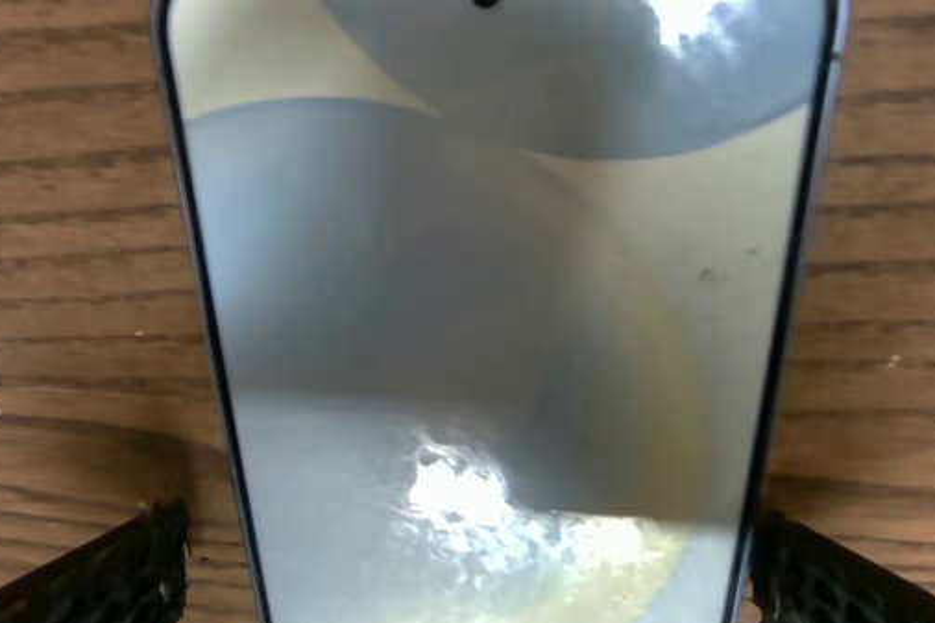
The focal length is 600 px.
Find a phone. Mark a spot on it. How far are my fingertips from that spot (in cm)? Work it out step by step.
Where the fingertips would meet: at (471, 546), depth: about 9.5 cm
Phone: at (497, 182), depth: about 7.2 cm
Ahead = object depth - fingertip depth = 7.2 - 9.5 = -2.3 cm
Right of the fingertips: about 0.3 cm
Down from the fingertips: about -5.2 cm
Straight-line distance = sqrt(ahead^2 + right^2 + down^2) = sqrt((-2.3)^2 + 0.3^2 + (-5.2)^2) = 5.7 cm
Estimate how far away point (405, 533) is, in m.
0.090
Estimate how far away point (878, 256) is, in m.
0.080
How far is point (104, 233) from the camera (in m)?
0.084
